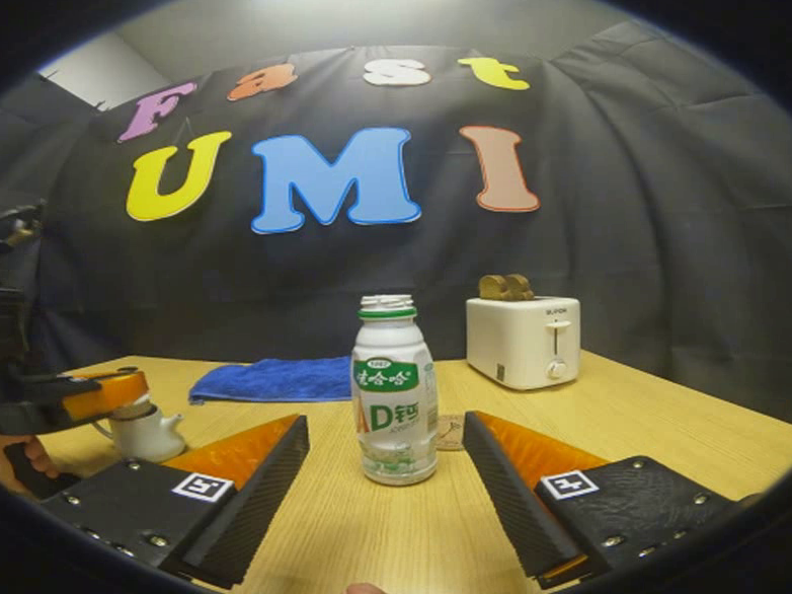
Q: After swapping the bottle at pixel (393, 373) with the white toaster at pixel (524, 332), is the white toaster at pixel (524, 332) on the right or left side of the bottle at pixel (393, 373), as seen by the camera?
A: Left
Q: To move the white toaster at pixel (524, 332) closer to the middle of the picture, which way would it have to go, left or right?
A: Left
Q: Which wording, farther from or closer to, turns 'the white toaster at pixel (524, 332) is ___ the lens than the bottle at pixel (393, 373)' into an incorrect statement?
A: Closer to
